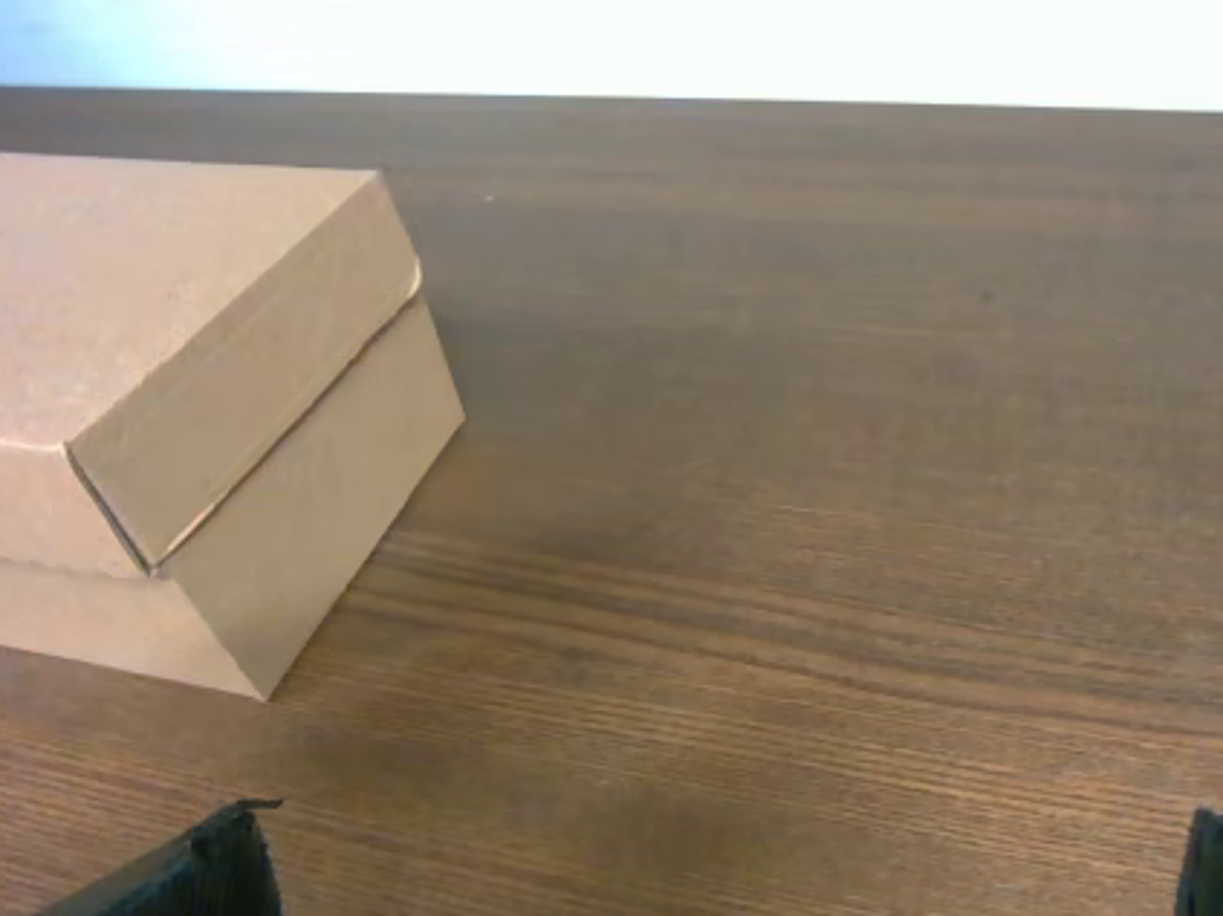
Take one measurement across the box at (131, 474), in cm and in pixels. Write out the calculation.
Actual span ≈ 16.1 cm
Edges: (122, 667), (148, 162)
Span in the image = √((148 − 122)² + (667 − 162)²) = 506 px
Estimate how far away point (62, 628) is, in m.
0.274
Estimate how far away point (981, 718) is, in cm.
25.6
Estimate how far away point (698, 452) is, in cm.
34.2
